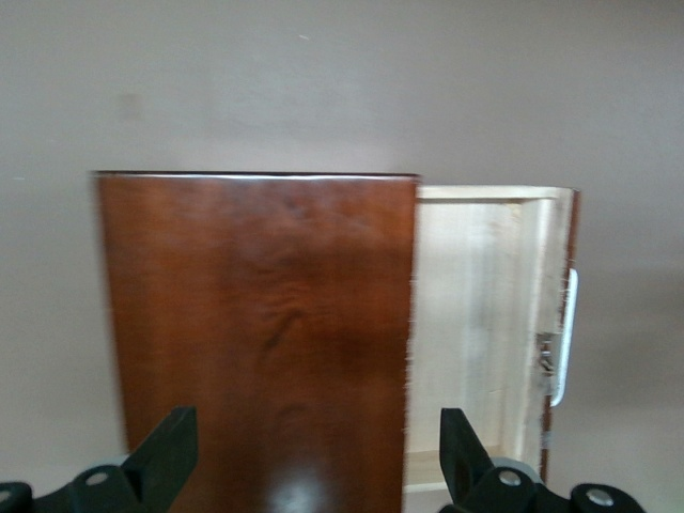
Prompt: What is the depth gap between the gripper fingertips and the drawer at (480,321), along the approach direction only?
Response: 0.293 m

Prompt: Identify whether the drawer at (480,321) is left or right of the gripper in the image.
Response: right

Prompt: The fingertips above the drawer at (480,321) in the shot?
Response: no

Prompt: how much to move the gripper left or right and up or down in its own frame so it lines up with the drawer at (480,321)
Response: right: 0.160 m, down: 0.030 m

